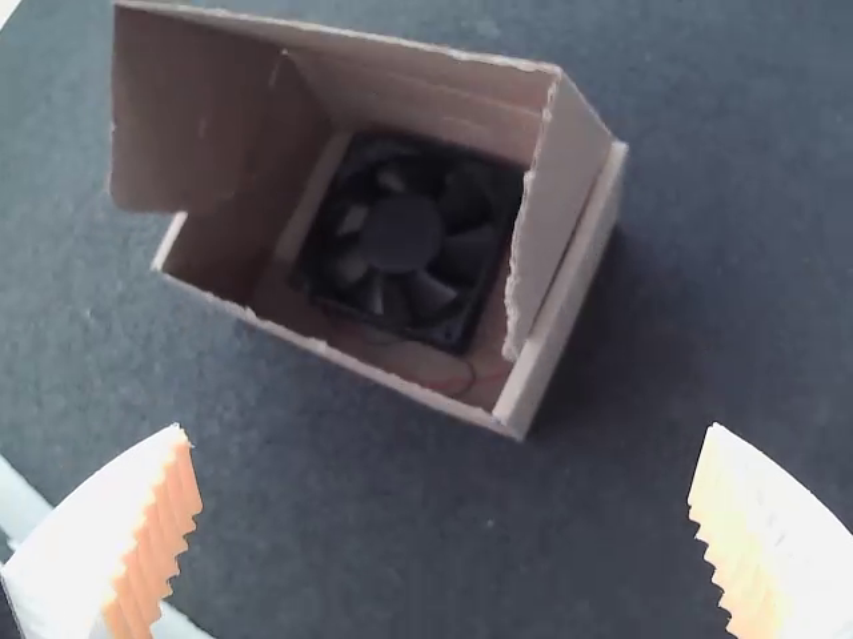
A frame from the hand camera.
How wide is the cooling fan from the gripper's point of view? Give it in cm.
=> 9.8
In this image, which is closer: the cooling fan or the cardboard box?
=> cardboard box
